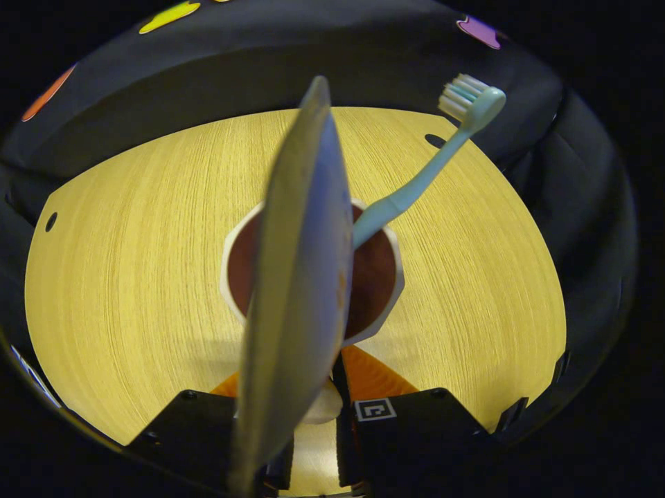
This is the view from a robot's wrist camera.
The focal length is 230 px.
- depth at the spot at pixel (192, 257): 9.4 inches.
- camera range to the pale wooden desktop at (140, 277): 8.6 inches.
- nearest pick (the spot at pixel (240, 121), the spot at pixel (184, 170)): The spot at pixel (184, 170).
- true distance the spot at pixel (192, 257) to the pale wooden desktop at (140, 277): 3.8 inches.
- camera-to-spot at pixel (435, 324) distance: 9.5 inches.
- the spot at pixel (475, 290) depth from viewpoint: 10.5 inches.
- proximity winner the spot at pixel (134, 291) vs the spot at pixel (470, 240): The spot at pixel (134, 291).
